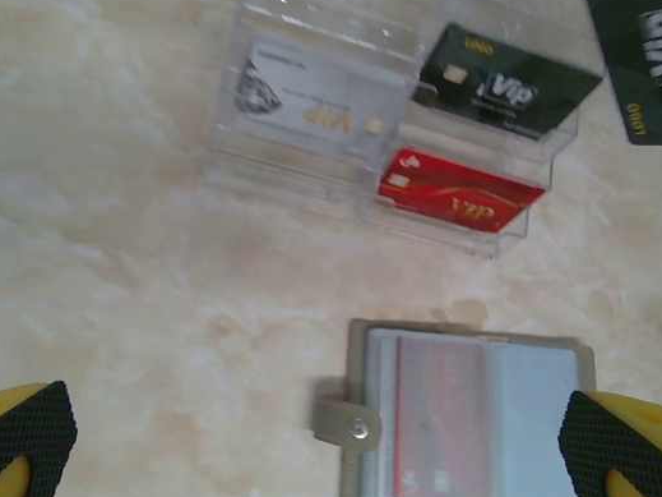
Which would the camera see as farther away: the red credit card @ <444, 419> or the surface at <4, 410>?
=> the red credit card @ <444, 419>
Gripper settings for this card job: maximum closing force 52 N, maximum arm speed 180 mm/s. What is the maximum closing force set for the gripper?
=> The maximum closing force is set to 52 N.
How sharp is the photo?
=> Slightly blurry and soft.
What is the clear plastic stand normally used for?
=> It is normally used to hold and display cards.
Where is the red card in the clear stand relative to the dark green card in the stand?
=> The red card is in the slot just below the dark green card.
